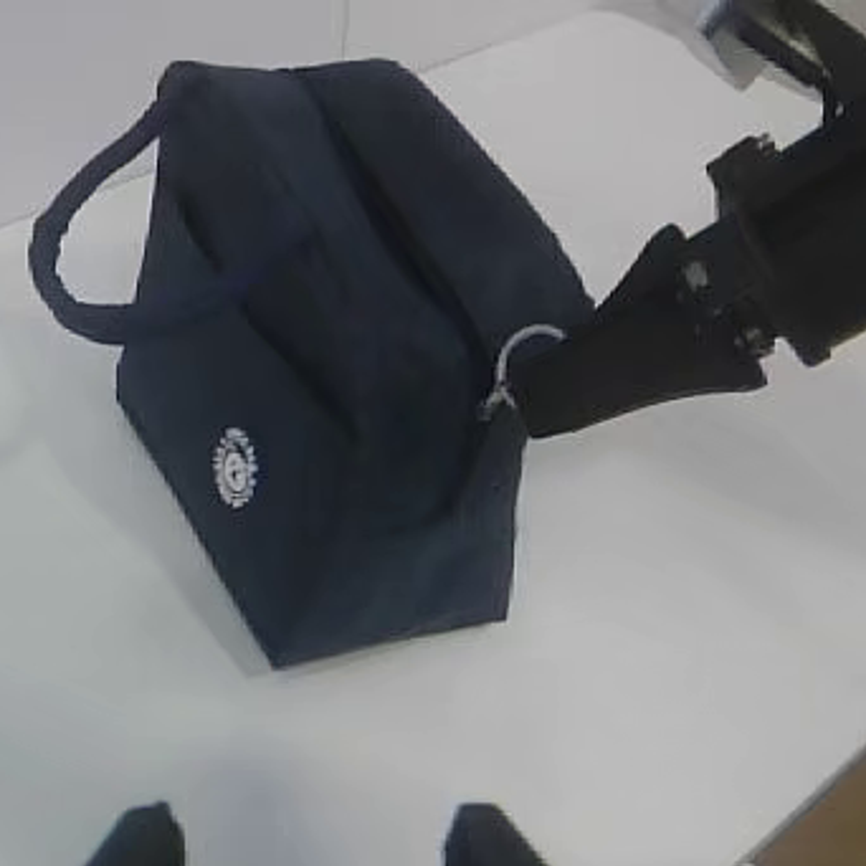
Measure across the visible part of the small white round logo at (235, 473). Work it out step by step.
Physical span ≈ 3.5 cm
Edge pixels: (235, 429), (235, 507)
Span in pixels = 507 − 429 = 78 px
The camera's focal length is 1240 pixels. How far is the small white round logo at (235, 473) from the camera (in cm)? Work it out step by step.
Depth = focal length × physical span / span in pixels = 1240 × 3.5 / 78 = 55.6 cm
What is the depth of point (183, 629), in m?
0.566
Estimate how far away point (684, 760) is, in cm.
53.0
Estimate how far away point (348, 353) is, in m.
0.460
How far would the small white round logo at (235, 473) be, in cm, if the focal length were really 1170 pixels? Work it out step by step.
Depth = focal length × physical span / span in pixels = 1170 × 3.5 / 78 = 52.5 cm
